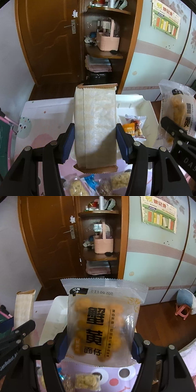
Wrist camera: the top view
Farther one, the cartoon tablecloth near (x=41, y=119) or the beige packet near (x=95, y=128)? Answer in a sentence. Between the cartoon tablecloth near (x=41, y=119) and the beige packet near (x=95, y=128), the one lying at greater depth is the cartoon tablecloth.
Compute the norm of the vector from the cartoon tablecloth near (x=41, y=119) to the beige packet near (x=95, y=128). (in inches) A rough figure will do. Answer in a sentence. The distance from the cartoon tablecloth near (x=41, y=119) to the beige packet near (x=95, y=128) is 15 inches.
Is the spot at (x=65, y=174) farther from the camera than the spot at (x=30, y=55)? Reply YES or NO. NO.
How much distance separates the camera from the spot at (x=113, y=37) in inches? A rough figure will do. Answer in a sentence. From the look of it, the spot at (x=113, y=37) is 27 inches from the camera.
Find the distance between the spot at (x=66, y=156) and the camera. (in inches) A rough figure will do. Tell me briefly. The spot at (x=66, y=156) is at a depth of 3 inches.
closer one? the spot at (x=110, y=138) / the spot at (x=157, y=70)
Answer in a sentence. Between the spot at (x=110, y=138) and the spot at (x=157, y=70), the one more in the foreground is the spot at (x=110, y=138).
Kindly provide the distance between the spot at (x=113, y=37) and the spot at (x=65, y=174). (in inches) A rough figure will do. Answer in a sentence. The real-world distance between the spot at (x=113, y=37) and the spot at (x=65, y=174) is approximately 38 inches.
What depth does the camera see the spot at (x=33, y=60) at in inches? A rough figure will do. Answer in a sentence. From the lens, the spot at (x=33, y=60) is about 42 inches away.
